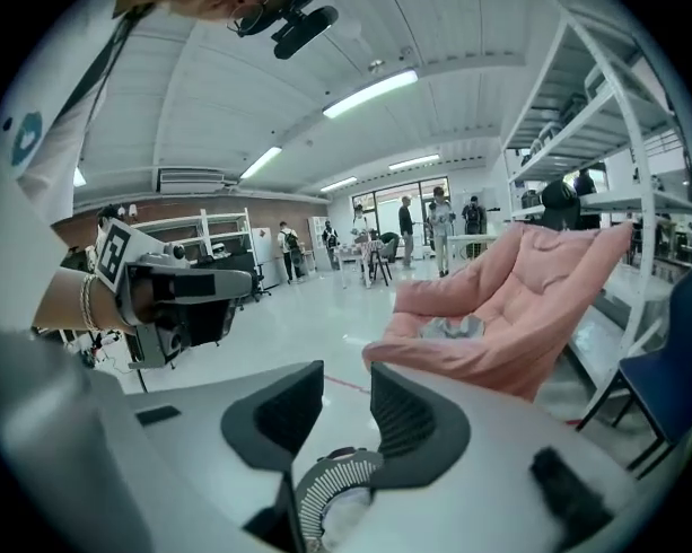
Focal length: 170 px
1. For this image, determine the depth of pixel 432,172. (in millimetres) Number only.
4347
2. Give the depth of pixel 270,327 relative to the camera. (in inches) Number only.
80.0
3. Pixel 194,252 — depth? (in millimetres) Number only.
2884
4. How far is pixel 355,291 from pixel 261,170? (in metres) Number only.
3.588
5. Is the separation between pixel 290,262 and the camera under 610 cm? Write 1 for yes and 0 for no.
1
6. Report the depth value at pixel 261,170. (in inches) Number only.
134.9
